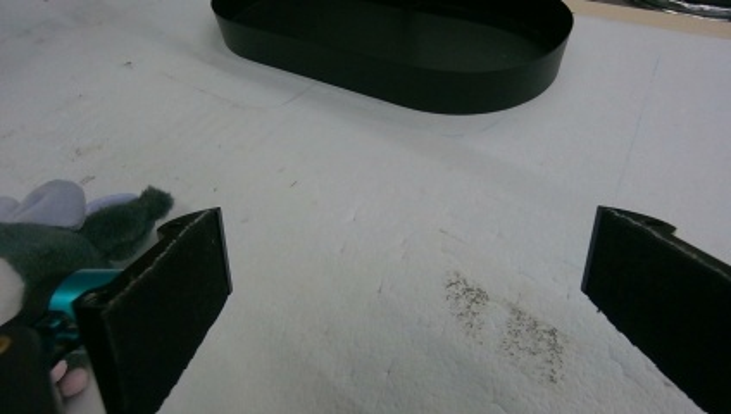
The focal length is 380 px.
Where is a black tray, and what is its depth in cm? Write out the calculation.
Pixel: (445, 56)
Opposite edges: (242, 56), (561, 56)
Size in pixels = 561 - 242 = 319 px
Physical size ≈ 23.3 cm
Distance = focal length × physical size / size in pixels = 380 × 23.3 / 319 = 27.8 cm
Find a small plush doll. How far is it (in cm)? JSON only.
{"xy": [68, 235], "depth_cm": 14.0}
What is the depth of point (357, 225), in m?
0.185
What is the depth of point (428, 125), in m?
0.231
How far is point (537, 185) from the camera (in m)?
0.193
